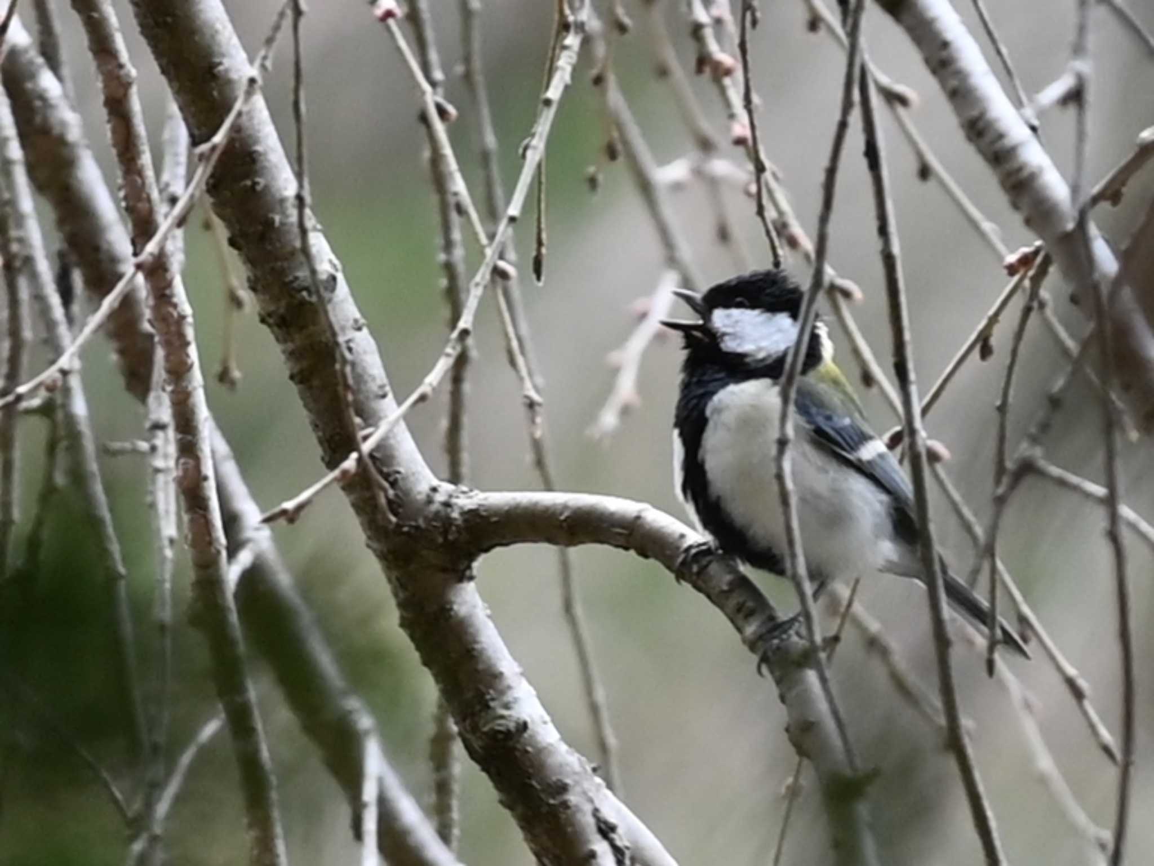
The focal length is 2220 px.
The camera is separated from the japanese tit by 56.9 cm.
A gripper closing on the japanese tit needs an opening of about 5.1 cm.
